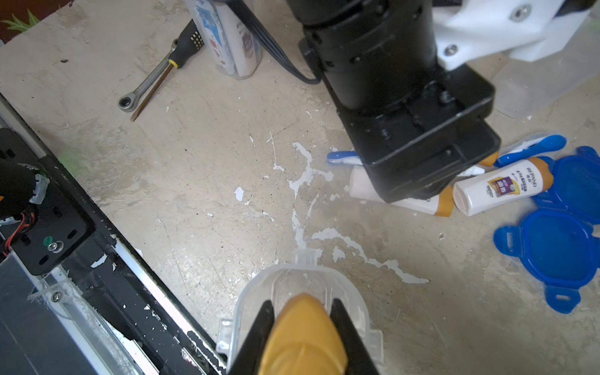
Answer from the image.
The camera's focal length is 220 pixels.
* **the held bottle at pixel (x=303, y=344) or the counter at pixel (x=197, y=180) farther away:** counter
